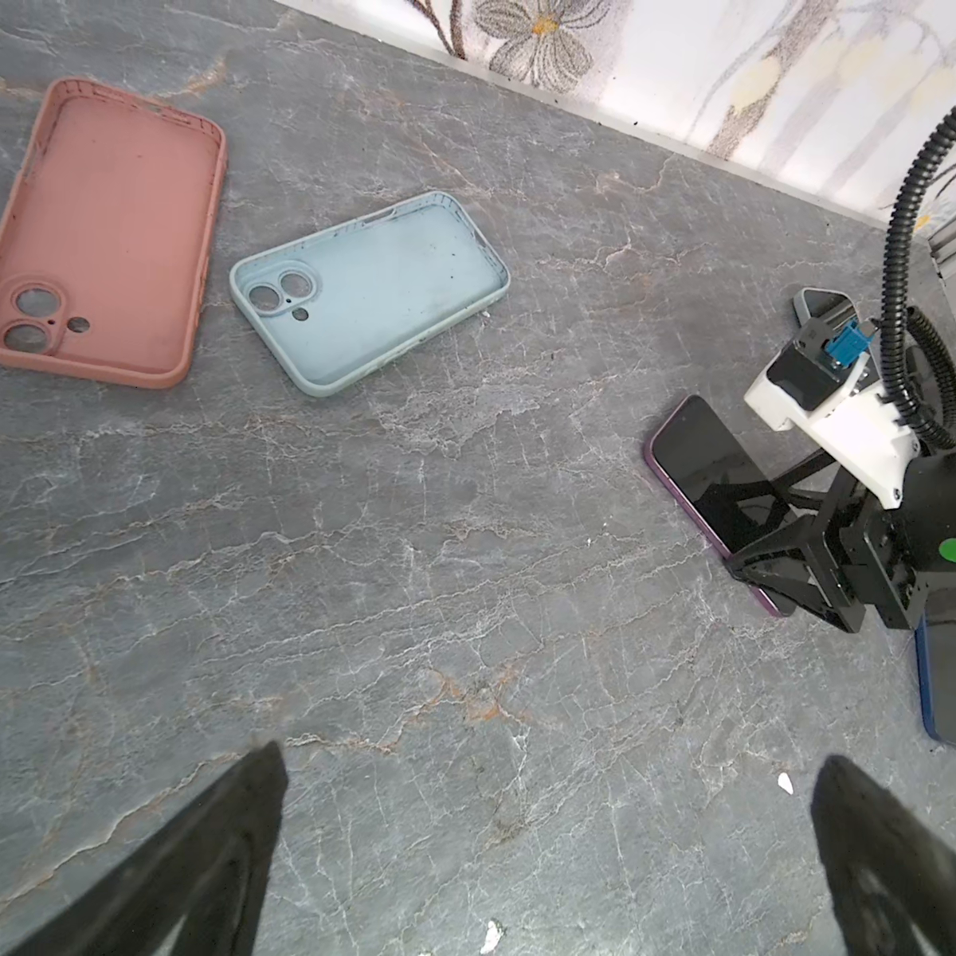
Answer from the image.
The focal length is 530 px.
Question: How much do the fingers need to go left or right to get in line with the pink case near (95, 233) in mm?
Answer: 209 left

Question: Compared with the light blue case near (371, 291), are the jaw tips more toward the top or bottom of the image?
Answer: bottom

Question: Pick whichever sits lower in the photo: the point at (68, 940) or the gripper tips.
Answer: the point at (68, 940)

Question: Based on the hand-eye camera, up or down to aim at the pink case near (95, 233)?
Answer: up

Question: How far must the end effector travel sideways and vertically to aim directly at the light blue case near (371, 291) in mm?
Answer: 96 left and 37 up

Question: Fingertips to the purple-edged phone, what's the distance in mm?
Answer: 302

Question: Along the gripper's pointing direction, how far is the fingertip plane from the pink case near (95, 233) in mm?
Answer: 212

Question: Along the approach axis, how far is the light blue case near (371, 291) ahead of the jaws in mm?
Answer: 254

